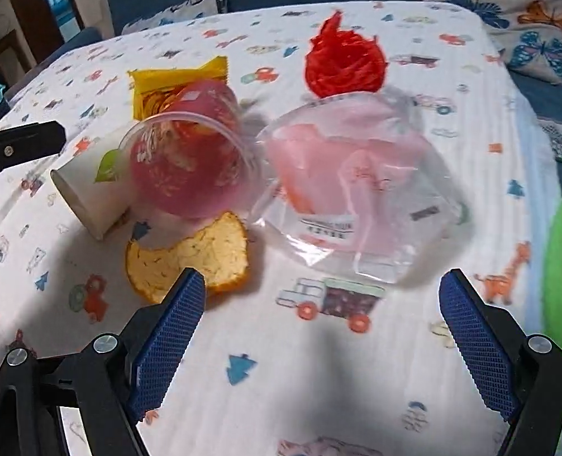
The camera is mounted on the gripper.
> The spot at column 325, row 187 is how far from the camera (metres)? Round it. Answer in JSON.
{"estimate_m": 0.19}
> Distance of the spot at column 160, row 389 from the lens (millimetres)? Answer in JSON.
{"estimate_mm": 82}
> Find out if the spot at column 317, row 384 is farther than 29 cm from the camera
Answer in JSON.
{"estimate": false}
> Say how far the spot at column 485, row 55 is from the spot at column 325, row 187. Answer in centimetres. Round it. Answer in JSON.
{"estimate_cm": 29}
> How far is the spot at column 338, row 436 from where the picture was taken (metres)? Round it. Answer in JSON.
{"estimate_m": 0.14}
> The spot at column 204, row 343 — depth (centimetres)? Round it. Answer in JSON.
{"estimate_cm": 19}
